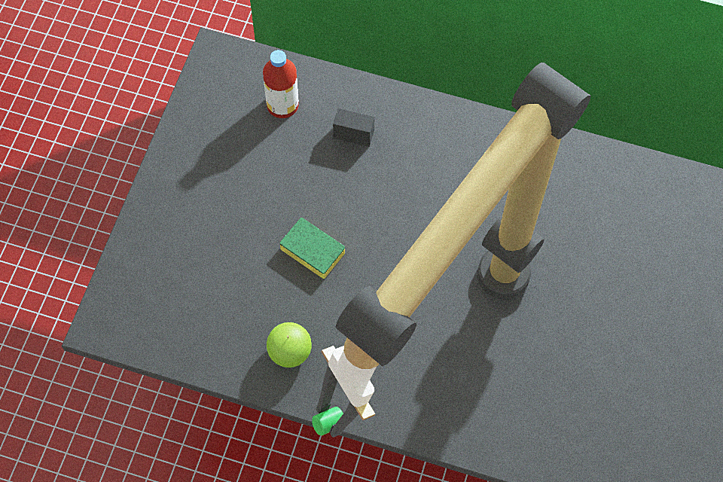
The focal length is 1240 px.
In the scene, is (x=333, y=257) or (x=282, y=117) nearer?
(x=333, y=257)

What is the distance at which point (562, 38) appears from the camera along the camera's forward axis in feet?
9.070

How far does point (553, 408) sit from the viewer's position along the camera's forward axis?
230.0 cm

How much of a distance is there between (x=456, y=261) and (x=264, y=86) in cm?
51.8

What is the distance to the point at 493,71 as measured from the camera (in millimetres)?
2966

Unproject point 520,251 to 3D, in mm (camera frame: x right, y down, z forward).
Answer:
(285, 20, 2221)

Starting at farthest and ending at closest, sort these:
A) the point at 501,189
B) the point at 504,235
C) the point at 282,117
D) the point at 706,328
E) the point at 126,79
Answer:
1. the point at 126,79
2. the point at 282,117
3. the point at 706,328
4. the point at 504,235
5. the point at 501,189

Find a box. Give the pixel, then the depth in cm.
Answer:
[353, 127], 247.4 cm

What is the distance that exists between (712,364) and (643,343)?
133 millimetres

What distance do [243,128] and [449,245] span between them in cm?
91.9

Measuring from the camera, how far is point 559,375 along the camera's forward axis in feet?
7.634

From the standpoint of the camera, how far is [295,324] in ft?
7.533

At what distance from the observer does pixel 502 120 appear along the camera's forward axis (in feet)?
8.374

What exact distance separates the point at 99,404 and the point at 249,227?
747mm

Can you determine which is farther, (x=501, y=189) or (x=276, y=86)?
(x=276, y=86)

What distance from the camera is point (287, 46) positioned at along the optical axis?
10.338 feet

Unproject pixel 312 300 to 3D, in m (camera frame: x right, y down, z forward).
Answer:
(-0.093, 0.115, 2.385)

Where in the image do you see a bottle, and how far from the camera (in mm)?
(280, 86), 2436 mm

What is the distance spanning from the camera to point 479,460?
7.411 ft
